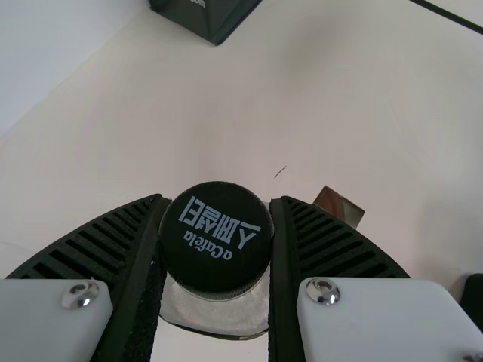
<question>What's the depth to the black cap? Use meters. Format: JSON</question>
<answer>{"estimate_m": 0.098}</answer>
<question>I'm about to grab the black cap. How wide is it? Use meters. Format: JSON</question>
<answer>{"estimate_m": 0.037}</answer>
